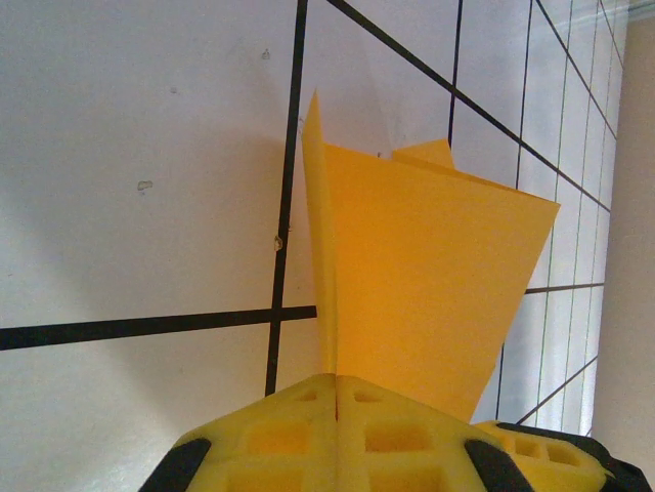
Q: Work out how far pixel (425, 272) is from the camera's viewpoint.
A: 15.7 centimetres
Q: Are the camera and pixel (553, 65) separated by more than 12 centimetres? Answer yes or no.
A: yes
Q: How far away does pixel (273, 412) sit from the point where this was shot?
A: 7.3 centimetres
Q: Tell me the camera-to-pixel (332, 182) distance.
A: 13.2 centimetres
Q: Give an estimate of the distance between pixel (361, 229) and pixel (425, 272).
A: 3.5 centimetres
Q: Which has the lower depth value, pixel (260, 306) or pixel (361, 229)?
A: pixel (260, 306)
